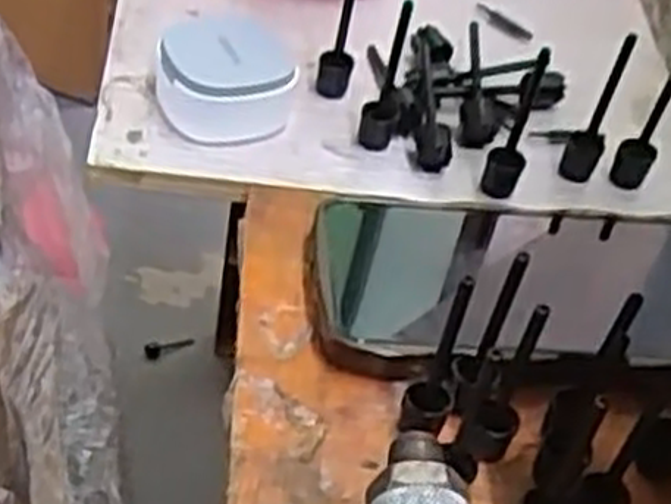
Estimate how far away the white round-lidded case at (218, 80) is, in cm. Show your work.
Opposite edges: (154, 80), (298, 80)
True span ≈ 6.0 cm
Span in pixels = 298 − 154 = 144 px
Focal length ≈ 1130 px
Distance = focal length × true span ÷ span in pixels = 1130 × 6.0 ÷ 144 = 47.1 cm
